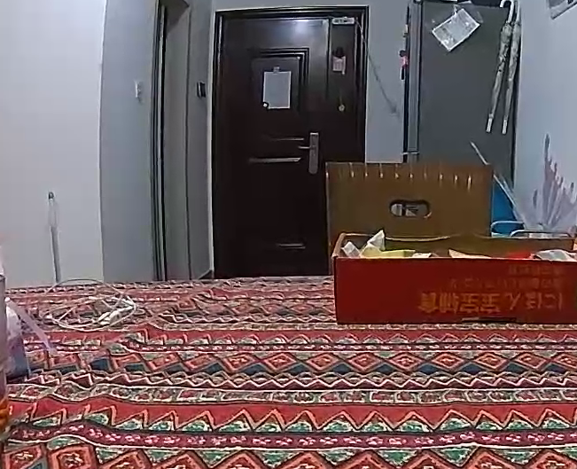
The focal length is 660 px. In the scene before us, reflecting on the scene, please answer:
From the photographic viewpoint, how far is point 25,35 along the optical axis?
114.99 inches

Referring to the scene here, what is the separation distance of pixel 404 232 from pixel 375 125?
3626mm

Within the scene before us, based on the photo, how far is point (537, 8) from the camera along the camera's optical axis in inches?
110.18

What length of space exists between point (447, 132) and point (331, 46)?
78.16 inches

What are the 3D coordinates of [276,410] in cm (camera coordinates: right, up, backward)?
(-1.0, -11.6, -43.5)

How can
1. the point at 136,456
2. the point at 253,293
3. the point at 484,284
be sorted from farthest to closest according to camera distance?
1. the point at 253,293
2. the point at 484,284
3. the point at 136,456

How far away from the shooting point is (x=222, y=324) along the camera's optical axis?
2.280 ft

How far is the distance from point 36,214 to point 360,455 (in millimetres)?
2929

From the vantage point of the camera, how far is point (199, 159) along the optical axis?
16.051ft

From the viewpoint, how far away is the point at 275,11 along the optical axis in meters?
4.932

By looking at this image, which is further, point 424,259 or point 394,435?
point 424,259

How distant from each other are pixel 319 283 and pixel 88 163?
91.11 inches

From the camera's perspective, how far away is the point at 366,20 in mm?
4898

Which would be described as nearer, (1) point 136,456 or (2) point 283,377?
(1) point 136,456

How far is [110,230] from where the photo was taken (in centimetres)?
310.1

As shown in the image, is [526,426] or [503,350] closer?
[526,426]

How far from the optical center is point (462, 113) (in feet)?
10.647

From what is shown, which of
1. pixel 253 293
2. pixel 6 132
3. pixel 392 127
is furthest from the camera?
pixel 392 127

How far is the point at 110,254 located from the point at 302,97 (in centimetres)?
240.7

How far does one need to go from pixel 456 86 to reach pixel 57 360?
297.0 cm

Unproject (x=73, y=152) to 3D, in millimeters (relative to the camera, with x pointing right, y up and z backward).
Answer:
(-1004, 405, -2959)

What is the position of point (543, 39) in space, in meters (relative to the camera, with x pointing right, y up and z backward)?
(1.066, 0.904, -2.701)

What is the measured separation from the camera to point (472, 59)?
3.208 metres
